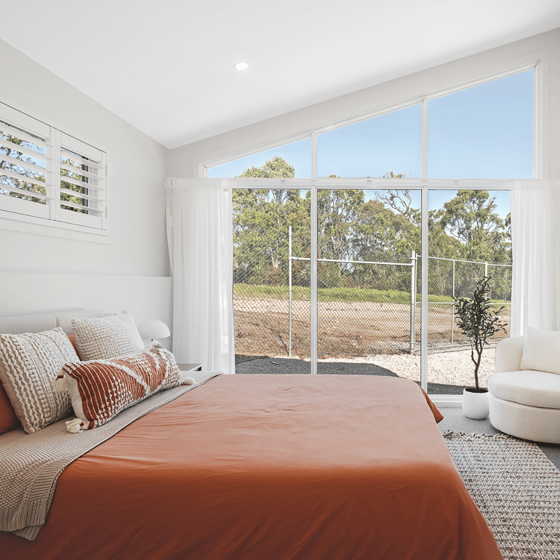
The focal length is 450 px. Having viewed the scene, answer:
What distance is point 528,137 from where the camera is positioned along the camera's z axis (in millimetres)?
4504

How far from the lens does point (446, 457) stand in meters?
1.65

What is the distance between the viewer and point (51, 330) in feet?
7.60

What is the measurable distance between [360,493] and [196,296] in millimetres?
3328

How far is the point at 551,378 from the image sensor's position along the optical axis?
363 centimetres

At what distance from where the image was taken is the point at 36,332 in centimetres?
243

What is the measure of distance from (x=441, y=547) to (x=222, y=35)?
10.3ft

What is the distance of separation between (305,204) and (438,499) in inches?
142

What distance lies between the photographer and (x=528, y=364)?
3916 millimetres

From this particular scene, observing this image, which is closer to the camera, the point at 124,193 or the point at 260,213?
the point at 124,193

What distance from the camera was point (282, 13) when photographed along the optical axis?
302 cm

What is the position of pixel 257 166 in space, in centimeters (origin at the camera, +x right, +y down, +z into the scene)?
(-23, -119, 474)

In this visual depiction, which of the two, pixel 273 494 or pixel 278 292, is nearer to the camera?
pixel 273 494

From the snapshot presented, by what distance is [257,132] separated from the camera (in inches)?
184

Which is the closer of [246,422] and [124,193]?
[246,422]

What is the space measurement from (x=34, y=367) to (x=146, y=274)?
7.59ft

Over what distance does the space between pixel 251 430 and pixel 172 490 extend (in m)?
0.49

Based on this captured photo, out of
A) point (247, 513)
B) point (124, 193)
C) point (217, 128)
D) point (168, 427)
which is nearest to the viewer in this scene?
point (247, 513)

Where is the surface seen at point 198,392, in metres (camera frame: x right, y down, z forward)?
(-0.46, 0.64, 2.56)

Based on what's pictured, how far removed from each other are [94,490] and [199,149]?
388cm

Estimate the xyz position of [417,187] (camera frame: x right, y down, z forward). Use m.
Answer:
(1.40, -0.95, 4.61)

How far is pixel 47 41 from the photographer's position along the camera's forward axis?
262 centimetres

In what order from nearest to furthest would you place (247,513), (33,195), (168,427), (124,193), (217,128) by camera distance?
1. (247,513)
2. (168,427)
3. (33,195)
4. (124,193)
5. (217,128)
